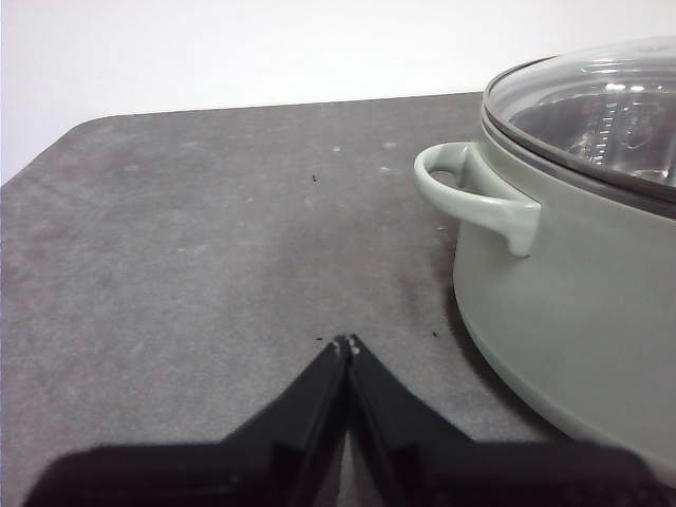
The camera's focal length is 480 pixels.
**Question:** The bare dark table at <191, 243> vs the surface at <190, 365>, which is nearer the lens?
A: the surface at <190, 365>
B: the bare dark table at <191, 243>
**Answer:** A: the surface at <190, 365>

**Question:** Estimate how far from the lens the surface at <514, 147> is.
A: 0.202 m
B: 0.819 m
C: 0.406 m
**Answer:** A: 0.202 m

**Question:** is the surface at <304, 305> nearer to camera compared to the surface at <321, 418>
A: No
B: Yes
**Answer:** A: No

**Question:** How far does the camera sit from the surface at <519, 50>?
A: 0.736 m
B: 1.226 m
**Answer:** A: 0.736 m

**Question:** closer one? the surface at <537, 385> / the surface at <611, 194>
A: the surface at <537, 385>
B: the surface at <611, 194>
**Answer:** B: the surface at <611, 194>

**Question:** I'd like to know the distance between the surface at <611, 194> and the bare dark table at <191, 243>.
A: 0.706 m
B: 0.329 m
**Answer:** B: 0.329 m

